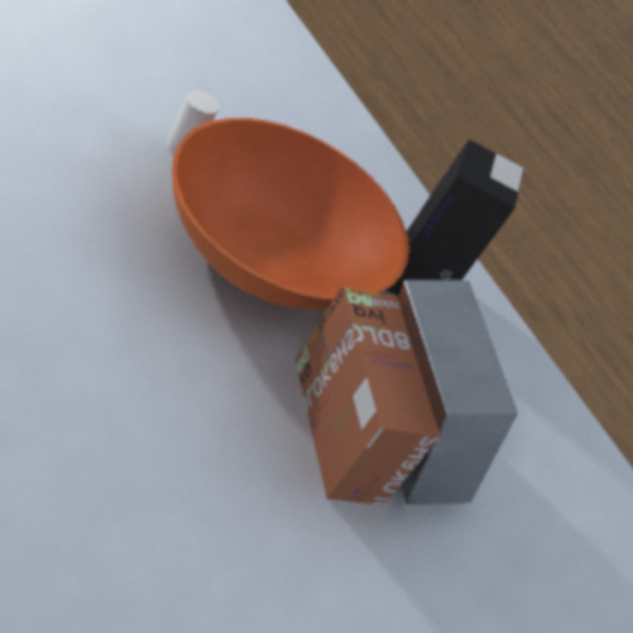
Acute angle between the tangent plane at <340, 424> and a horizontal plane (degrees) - 90 degrees
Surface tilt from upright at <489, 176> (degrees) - 90 degrees
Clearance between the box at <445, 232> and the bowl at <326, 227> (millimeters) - 4 millimeters
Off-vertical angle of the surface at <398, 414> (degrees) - 90 degrees
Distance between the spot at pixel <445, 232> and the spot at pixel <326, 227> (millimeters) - 83 millimeters
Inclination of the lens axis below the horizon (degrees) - 39 degrees
